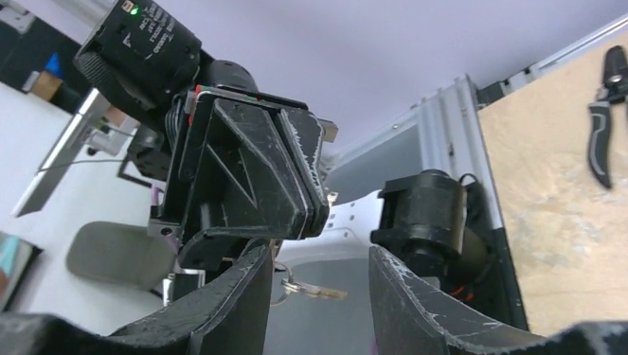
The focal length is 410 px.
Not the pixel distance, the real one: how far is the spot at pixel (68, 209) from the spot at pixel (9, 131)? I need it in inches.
20.3 inches

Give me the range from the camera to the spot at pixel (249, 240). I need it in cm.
21.3 centimetres

